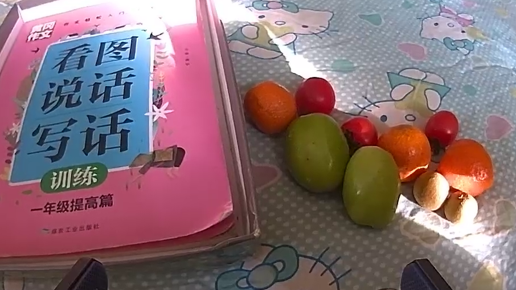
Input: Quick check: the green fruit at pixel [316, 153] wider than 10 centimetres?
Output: no
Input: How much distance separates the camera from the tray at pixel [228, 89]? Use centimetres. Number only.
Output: 23.2
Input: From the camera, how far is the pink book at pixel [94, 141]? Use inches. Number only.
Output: 9.2
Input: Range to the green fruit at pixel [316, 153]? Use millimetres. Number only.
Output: 217
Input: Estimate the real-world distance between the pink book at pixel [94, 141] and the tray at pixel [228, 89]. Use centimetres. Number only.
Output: 10.3
